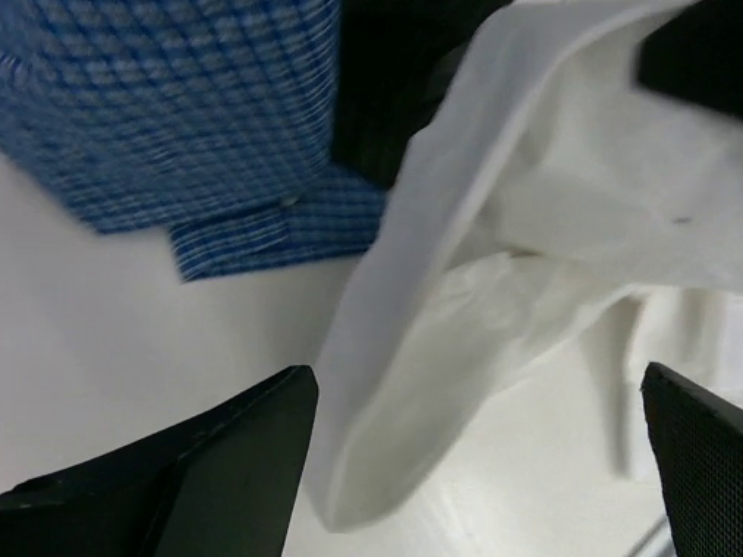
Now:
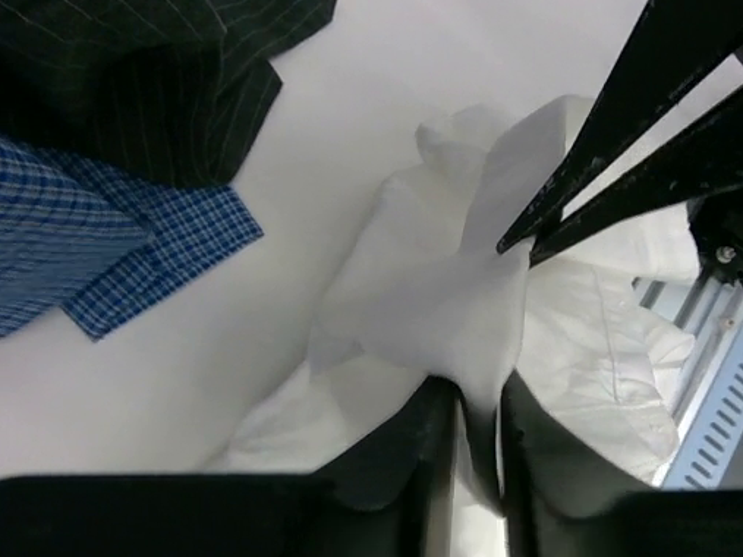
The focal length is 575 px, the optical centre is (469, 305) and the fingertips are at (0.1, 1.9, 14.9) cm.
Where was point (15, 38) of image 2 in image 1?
out of view
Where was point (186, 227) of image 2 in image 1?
[331, 209]
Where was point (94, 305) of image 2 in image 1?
[203, 243]
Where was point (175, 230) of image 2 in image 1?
[320, 207]
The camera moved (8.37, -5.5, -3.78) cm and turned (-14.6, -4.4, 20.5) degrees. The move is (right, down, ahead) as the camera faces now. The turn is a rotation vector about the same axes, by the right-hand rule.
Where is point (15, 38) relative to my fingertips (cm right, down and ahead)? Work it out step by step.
Same point in image 1: out of view, so can't triangulate
Depth ≈ 18.7 cm
Right of the camera ≈ -15.0 cm
Down from the camera ≈ -8.8 cm
Offset = (right, down, depth) − fingertips = (-15.0, -8.8, 18.7) − (0.1, 1.9, 14.9) = (-15.1, -10.7, 3.8) cm
Is that point where the fingertips would close? no
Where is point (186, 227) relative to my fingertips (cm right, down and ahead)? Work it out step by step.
Same point in image 1: (331, 209)
Lens distortion: small
Corrected for the turn = (331, 209) rotated by (14.6, 4.4, -20.5) degrees = (316, 106)
Shift in x = 316 − 186 = 130 px
Pixels from centre = 316 − 469 = -153 px
Depth = (focal length × move right − pixels from centre × move ahead) ÷ shift = (575 × 8.37 − (-153) × (-3.78)) ÷ 130 = (4812.75 − 578.34) ÷ 130 = 4234.41 ÷ 130 = 32.6 cm
Right of the camera = (x − centre x) × depth ÷ focal length = (186 − 469) × 32.6 ÷ 575 = -16.0 cm
Down from the camera = (y − centre y) × depth ÷ focal length = (227 − 305) × 32.6 ÷ 575 = -4.4 cm
Offset = (right, down, depth) − fingertips = (-16.0, -4.4, 32.6) − (0.1, 1.9, 14.9) = (-16.1, -6.3, 17.7) cm
Is that point where the fingertips would close? no
